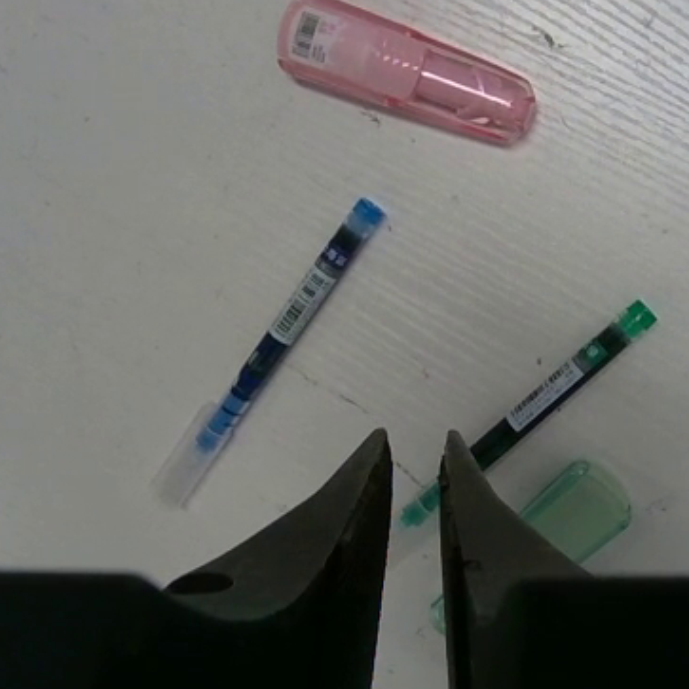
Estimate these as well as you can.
<question>which closer to fingertip, the blue pen at (207, 437) or the green pen at (633, 319)
A) the green pen B) the blue pen</question>
<answer>A</answer>
<question>How far past the fingertips, in the pointing direction, is the pink eraser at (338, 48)?
A) 242 mm B) 85 mm C) 143 mm D) 407 mm</question>
<answer>C</answer>
<question>Can you confirm the pink eraser lies to the right of the end effector?
A) Yes B) No</question>
<answer>B</answer>
